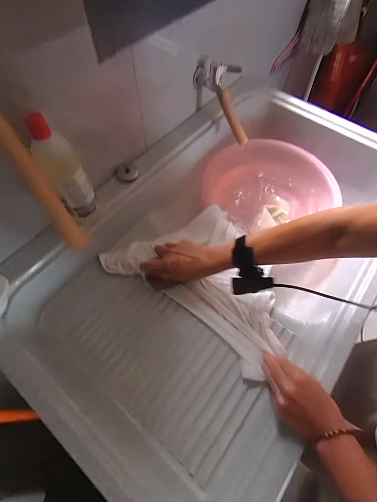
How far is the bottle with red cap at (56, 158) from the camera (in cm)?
40.4
